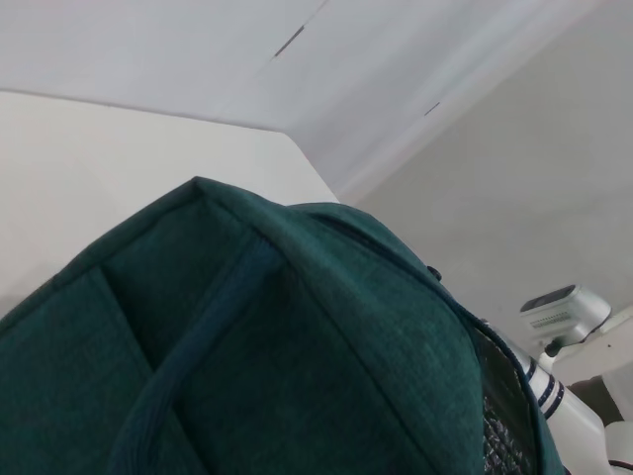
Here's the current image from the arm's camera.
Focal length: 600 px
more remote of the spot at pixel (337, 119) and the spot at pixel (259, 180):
The spot at pixel (337, 119)
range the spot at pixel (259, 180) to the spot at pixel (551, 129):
1.087m
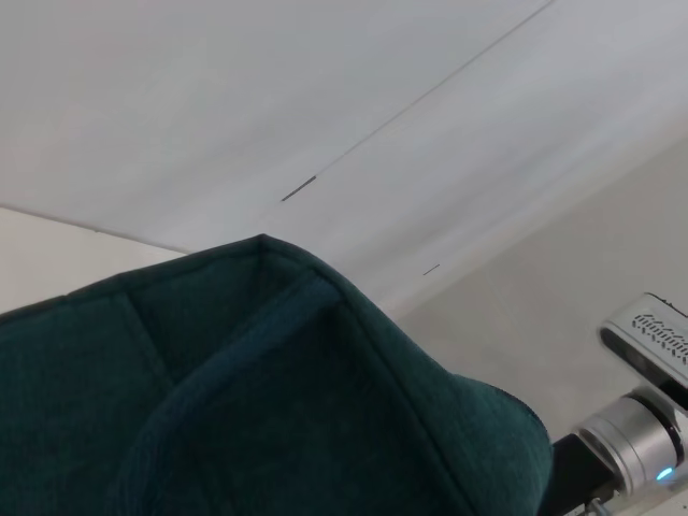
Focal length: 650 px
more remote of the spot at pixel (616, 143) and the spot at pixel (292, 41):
The spot at pixel (616, 143)
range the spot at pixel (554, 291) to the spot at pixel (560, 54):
0.979m
